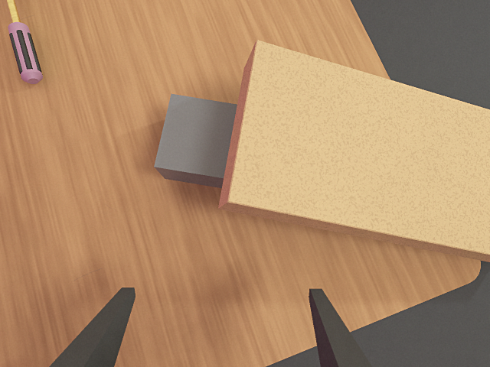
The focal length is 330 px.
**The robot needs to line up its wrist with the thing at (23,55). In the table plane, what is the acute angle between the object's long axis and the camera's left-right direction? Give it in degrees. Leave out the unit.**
69

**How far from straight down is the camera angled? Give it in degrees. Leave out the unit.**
13

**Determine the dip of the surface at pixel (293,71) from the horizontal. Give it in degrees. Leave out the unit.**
12

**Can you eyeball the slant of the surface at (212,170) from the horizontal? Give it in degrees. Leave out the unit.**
0

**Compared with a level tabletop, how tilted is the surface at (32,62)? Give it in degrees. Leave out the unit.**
52

